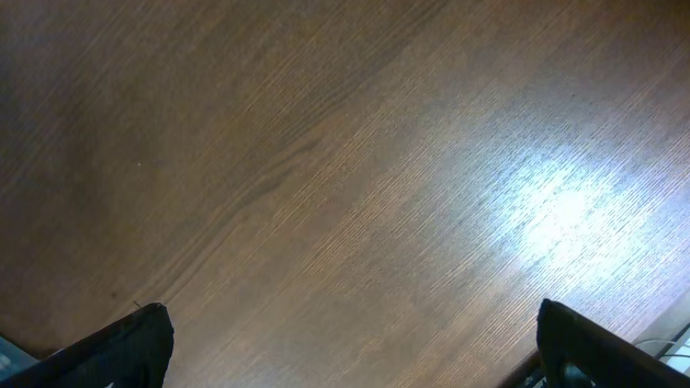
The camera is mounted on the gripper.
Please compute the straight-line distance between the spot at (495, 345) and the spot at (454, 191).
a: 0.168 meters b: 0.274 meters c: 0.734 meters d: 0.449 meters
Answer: a
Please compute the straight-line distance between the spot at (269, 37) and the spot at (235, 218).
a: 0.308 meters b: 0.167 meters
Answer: b
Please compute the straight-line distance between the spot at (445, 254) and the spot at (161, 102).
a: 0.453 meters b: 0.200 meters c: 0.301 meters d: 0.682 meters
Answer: c
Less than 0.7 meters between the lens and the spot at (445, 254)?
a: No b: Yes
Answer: b
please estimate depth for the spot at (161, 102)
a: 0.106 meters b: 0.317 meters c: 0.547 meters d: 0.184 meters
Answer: b
